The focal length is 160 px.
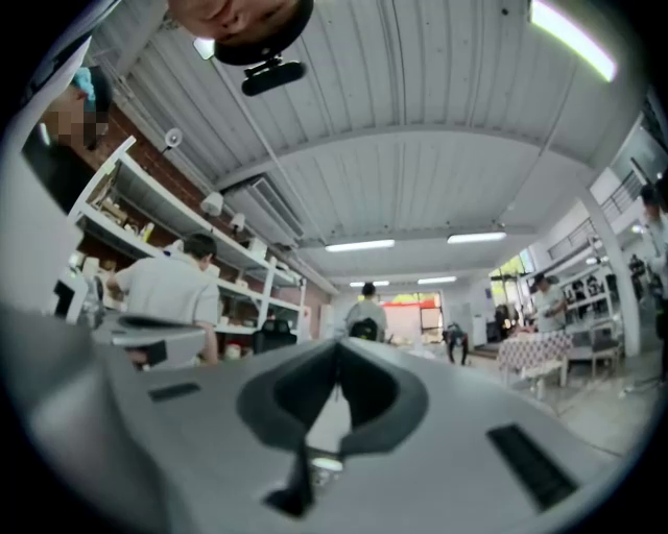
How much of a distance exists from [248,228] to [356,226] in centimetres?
190.5

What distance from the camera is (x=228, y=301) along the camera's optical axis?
195.1 centimetres

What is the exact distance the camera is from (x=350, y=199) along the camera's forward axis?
90.22 inches

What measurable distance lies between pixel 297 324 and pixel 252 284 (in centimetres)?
109.3

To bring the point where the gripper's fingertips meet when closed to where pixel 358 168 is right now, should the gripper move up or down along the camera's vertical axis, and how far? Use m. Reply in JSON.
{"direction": "up", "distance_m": 1.223}

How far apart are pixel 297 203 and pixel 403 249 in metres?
2.530

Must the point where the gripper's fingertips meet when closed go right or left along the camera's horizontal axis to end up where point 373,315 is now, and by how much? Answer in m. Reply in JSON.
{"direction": "right", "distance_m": 0.384}

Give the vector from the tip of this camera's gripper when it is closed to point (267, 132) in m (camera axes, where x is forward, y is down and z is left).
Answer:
(1.239, -1.469, 0.765)

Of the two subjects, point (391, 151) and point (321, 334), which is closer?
point (391, 151)

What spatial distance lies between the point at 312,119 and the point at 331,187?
94.2 centimetres

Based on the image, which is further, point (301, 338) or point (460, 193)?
point (301, 338)

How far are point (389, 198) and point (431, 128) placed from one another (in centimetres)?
117.3

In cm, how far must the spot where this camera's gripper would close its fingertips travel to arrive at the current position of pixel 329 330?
584.3

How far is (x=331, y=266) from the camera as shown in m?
4.763

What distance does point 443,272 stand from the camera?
4159mm

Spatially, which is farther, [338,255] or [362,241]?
[338,255]

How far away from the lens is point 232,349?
140.0cm

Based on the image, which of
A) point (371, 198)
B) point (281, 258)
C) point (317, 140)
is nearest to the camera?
point (317, 140)

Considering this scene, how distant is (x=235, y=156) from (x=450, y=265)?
5.523 meters

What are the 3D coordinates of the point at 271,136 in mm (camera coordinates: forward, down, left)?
(1387, -1399, 735)

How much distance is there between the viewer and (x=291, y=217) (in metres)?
2.327

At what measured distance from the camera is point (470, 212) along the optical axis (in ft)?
7.191

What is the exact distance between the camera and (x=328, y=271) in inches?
205.31

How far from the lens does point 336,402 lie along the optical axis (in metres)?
1.858

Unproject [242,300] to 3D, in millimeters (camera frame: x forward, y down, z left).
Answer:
(2175, 605, 1479)

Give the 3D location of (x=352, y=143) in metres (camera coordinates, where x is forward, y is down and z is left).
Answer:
(1.294, -1.141, -0.135)

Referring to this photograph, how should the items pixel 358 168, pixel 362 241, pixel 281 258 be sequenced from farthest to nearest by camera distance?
1. pixel 281 258
2. pixel 362 241
3. pixel 358 168
